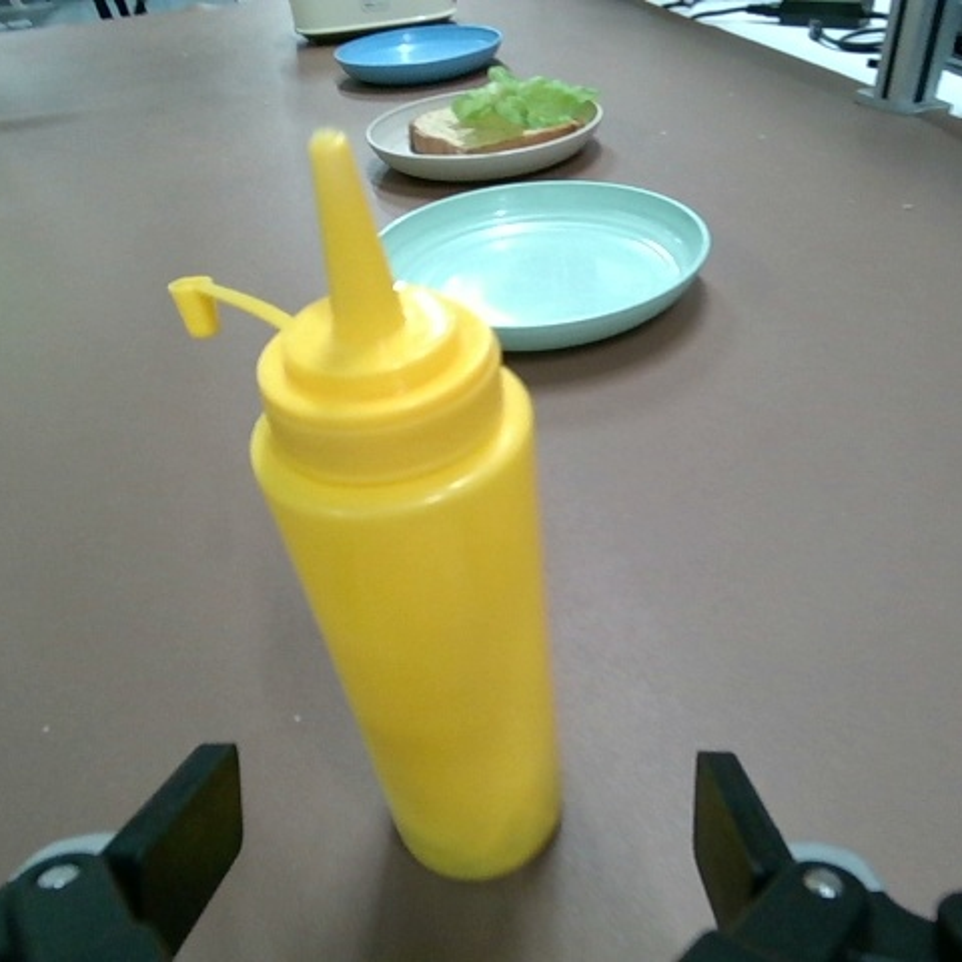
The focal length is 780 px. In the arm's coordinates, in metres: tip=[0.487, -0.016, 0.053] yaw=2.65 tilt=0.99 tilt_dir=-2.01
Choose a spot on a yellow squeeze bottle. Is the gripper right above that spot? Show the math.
Yellow squeeze bottle: at (393, 431)
Where the gripper would land: (474, 766)
Offset right in the picture ≈ 0.000 m
Offset up in the picture ≈ -0.001 m
Picture right, in the arm's axes = (cos(yaw), sin(yaw)) = (cos(2.65), sin(2.65)) = (-0.882, 0.472)
Picture up, in the arm's axes = (-sin(yaw), cos(yaw)) = (-0.472, -0.882)
Move = offset right × picture right + offset up × picture up = 0.000 × (-0.882, 0.472) + (-0.001) × (-0.472, -0.882) = (0.000, 0.001) m
Target = tip + move = (0.487, -0.016) + (0.000, 0.001) = (0.487, -0.015) m
Distance to move = √(0.000² + 0.001²) = 0.001 m
Lined up (within 0.02 m)? 0.001 < 0.02, so yes
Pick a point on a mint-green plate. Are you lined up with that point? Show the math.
Mint-green plate: at (564, 261)
Where the gripper would land: (474, 766)
Offset right in the picture ≈ 0.035 m
Offset up in the picture ≈ 0.359 m
Picture right, in the arm's axes = (cos(yaw), sin(yaw)) = (cos(2.65), sin(2.65)) = (-0.882, 0.472)
Picture up, in the arm's axes = (-sin(yaw), cos(yaw)) = (-0.472, -0.882)
Move = offset right × picture right + offset up × picture up = 0.035 × (-0.882, 0.472) + 0.359 × (-0.472, -0.882) = (-0.200, -0.300) m
Target = tip + move = (0.487, -0.016) + (-0.200, -0.300) = (0.287, -0.316) m
Distance to move = √((-0.200)² + (-0.300)²) = 0.361 m
Lined up (within 0.02 m)? 0.361 ≥ 0.02, so no
